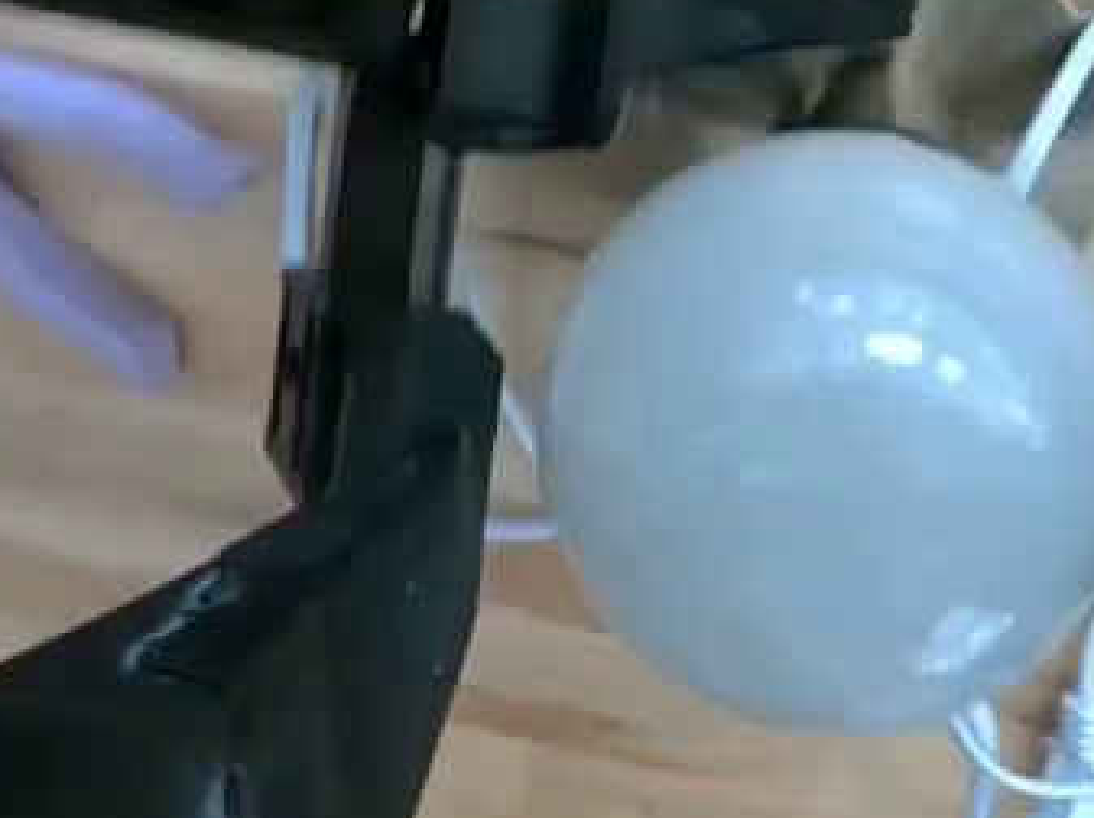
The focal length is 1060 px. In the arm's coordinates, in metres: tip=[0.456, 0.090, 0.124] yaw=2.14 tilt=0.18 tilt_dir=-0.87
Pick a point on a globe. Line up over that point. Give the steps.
Globe: pixel (826, 420)
Spot straight below the gripper: (801, 465)
Error right in the image ≈ 0.003 m
Error up in the image ≈ 0.012 m
Image right, in the arm's axes = (cos(yaw), sin(yaw)) = (cos(2.14), sin(2.14)) = (-0.539, 0.842)
Image up, in the arm's axes = (-sin(yaw), cos(yaw)) = (-0.842, -0.539)
Move = error right × image right + error up × image up = 0.003 × (-0.539, 0.842) + 0.012 × (-0.842, -0.539) = (-0.012, -0.004) m
Target = tip + move = (0.456, 0.090) + (-0.012, -0.004) = (0.444, 0.086) m
Length of the move = √((-0.012)² + (-0.004)²) = 0.013 m
Lined up before the move (within 0.02 m)? 0.013 < 0.02, so yes
